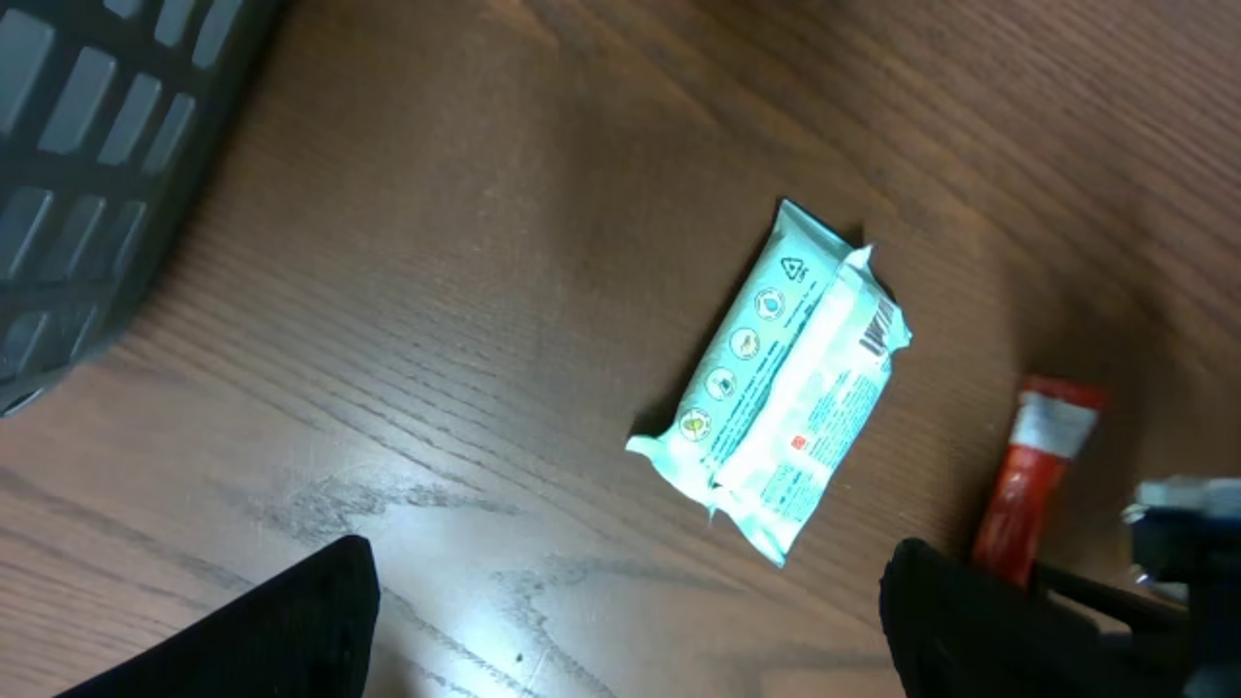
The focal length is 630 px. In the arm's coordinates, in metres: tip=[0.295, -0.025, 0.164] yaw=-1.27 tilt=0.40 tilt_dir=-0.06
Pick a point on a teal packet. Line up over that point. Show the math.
Teal packet: at (795, 369)
Where the gripper would land: (562, 395)
Offset right in the image ≈ 0.092 m
Offset up in the image ≈ 0.013 m
Image right, in the arm's axes = (cos(yaw), sin(yaw)) = (cos(-1.27), sin(-1.27)) = (0.296, -0.955)
Image up, in the arm's axes = (-sin(yaw), cos(yaw)) = (0.955, 0.296)
Move = offset right × image right + offset up × image up = 0.092 × (0.296, -0.955) + 0.013 × (0.955, 0.296) = (0.040, -0.084) m
Goal = tip + move = (0.295, -0.025) + (0.040, -0.084) = (0.335, -0.109) m
Length of the move = √(0.040² + (-0.084)²) = 0.093 m
Lined up to begin with (within 0.02 m)? 0.093 ≥ 0.02, so no
